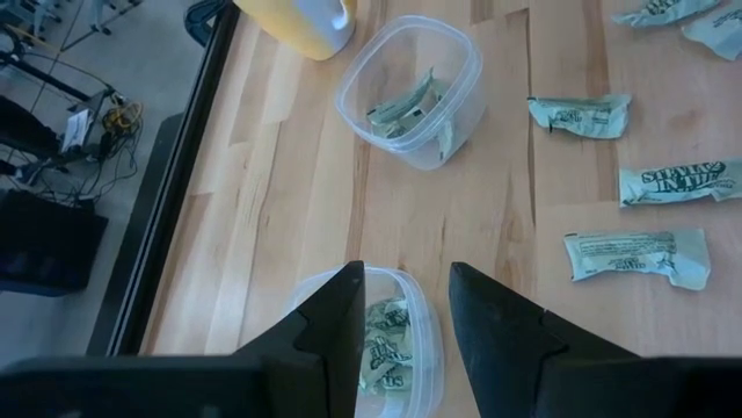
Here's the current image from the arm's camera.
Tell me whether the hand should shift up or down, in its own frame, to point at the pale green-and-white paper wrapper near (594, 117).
Up.
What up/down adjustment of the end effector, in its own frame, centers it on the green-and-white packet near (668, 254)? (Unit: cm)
Down 2.2 centimetres.
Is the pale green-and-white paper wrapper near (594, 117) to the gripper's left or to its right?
Right.
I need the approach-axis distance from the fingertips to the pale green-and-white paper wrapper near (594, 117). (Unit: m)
0.121 metres.
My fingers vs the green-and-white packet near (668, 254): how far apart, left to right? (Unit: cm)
Right 12.7 centimetres.
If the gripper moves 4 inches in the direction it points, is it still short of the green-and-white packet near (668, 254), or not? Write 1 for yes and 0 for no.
0
